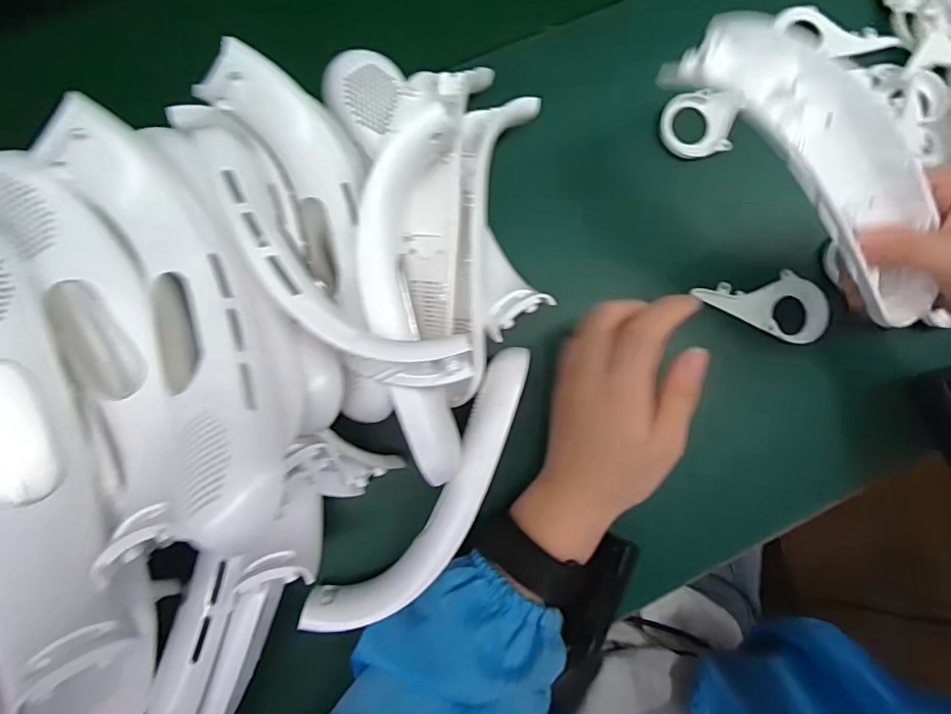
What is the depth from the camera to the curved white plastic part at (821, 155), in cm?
28.5
